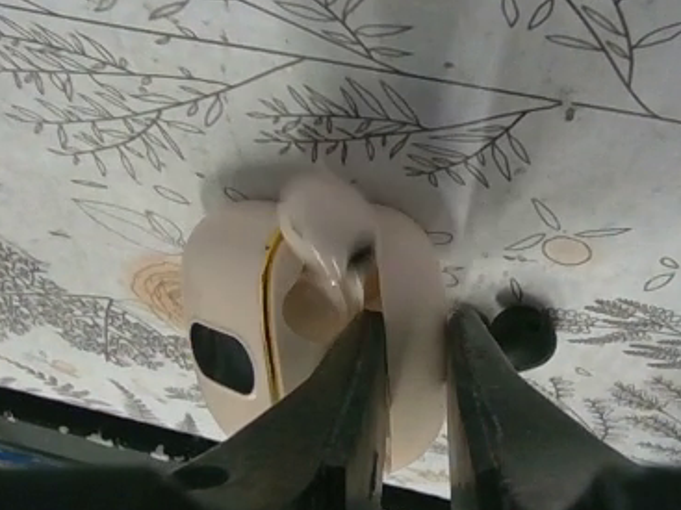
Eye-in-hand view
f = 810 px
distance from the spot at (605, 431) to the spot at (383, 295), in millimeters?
Going straight from the spot at (605, 431) to the spot at (383, 295) covers 102 mm.
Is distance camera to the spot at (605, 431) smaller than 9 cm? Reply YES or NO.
NO
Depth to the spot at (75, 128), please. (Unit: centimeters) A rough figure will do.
Measured from the camera, the spot at (75, 128) is 16 cm away.
